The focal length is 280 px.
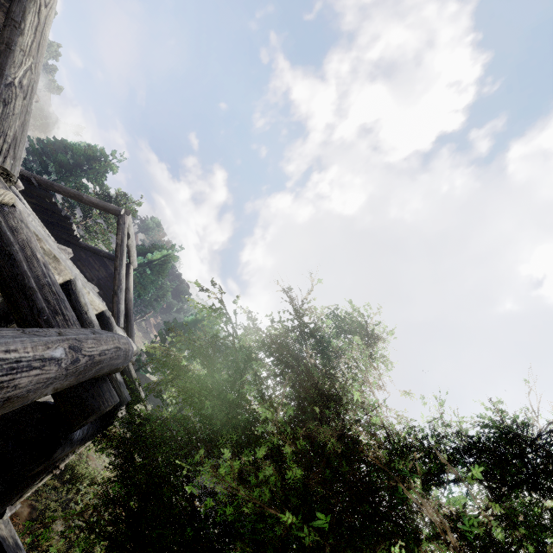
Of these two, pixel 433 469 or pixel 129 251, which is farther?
pixel 129 251

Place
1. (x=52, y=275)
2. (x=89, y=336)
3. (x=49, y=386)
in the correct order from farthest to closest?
(x=52, y=275) → (x=89, y=336) → (x=49, y=386)

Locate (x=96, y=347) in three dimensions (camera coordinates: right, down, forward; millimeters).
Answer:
(-1363, 539, 2092)

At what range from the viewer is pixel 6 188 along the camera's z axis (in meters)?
2.89

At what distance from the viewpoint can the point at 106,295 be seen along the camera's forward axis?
15391mm

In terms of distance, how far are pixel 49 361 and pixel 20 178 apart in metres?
14.6

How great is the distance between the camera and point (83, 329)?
2180 millimetres

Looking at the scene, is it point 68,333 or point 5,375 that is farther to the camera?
point 68,333

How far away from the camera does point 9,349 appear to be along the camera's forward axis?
4.11ft

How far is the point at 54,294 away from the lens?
2.80m

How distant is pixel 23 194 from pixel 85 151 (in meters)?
17.4

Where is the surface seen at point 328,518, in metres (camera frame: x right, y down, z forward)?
(0.23, 1.06, 1.21)

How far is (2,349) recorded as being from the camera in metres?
1.21

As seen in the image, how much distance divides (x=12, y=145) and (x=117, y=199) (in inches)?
867

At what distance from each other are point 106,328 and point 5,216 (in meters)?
4.43

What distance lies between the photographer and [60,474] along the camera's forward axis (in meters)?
10.4

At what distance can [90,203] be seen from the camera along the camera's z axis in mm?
12219

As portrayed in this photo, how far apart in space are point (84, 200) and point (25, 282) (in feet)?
38.5

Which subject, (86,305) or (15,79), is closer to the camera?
(15,79)

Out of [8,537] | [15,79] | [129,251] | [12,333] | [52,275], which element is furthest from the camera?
[129,251]

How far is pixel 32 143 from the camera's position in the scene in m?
23.6

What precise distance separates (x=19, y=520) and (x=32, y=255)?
993cm

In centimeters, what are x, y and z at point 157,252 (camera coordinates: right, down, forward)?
(-1305, -261, 3038)
